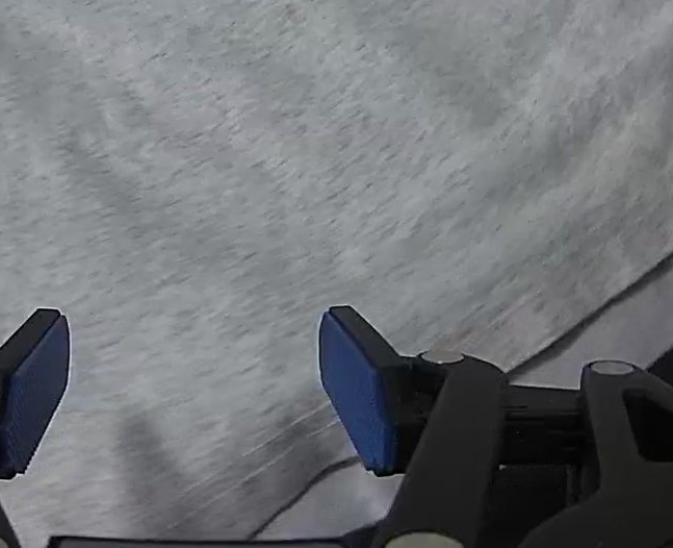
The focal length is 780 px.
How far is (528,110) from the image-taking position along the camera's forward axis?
0.225m

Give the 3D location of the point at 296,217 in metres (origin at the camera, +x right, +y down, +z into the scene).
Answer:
(-0.011, -0.016, 0.215)

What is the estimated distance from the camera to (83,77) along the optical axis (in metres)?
0.242

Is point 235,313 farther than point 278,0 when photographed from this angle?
No

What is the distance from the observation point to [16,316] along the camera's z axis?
20.7cm

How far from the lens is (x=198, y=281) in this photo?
208mm

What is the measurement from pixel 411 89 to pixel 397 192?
0.116ft

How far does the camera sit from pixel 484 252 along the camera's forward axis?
0.208 meters

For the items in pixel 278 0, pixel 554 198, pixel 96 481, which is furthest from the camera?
pixel 278 0

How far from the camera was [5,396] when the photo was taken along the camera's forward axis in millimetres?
96

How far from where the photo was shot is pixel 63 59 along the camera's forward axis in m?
0.246

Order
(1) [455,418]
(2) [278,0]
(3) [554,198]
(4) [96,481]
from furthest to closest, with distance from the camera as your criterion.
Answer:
(2) [278,0] → (3) [554,198] → (4) [96,481] → (1) [455,418]

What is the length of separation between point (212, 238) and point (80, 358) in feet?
0.162

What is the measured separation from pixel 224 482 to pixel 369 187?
90 millimetres

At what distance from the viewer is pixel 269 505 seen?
0.185m

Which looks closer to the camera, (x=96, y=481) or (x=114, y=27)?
(x=96, y=481)

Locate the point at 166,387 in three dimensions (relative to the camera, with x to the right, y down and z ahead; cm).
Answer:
(-4.3, 3.0, 19.6)

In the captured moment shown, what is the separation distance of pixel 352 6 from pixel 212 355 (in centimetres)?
12.3

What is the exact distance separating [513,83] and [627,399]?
6.08 inches

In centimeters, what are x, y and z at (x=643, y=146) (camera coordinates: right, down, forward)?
(9.3, -3.4, 21.8)

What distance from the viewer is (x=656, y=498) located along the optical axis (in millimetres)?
72

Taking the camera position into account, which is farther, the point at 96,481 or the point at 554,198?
the point at 554,198
